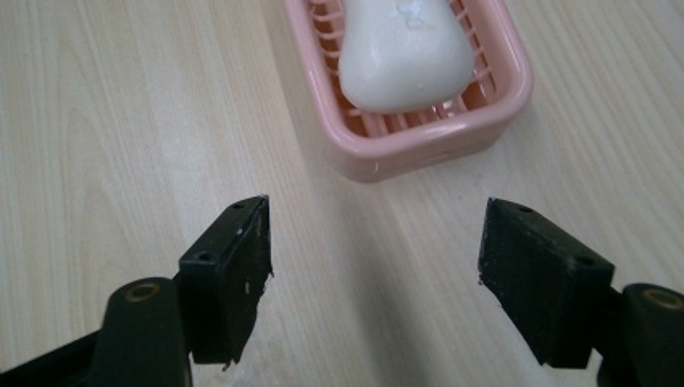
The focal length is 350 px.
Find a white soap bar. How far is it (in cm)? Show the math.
Location: (407, 52)
Edges: (341, 56), (471, 56)
Size in pixels = 471 - 341 = 130 px
True size ~ 4.7 cm
Distance = focal length * true size / size in pixels = 350 * 4.7 / 130 = 12.7 cm
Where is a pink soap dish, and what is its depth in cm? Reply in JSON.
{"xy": [383, 145], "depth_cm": 13.1}
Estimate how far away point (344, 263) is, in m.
0.15
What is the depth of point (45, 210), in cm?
16.6
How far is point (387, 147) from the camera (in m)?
0.13
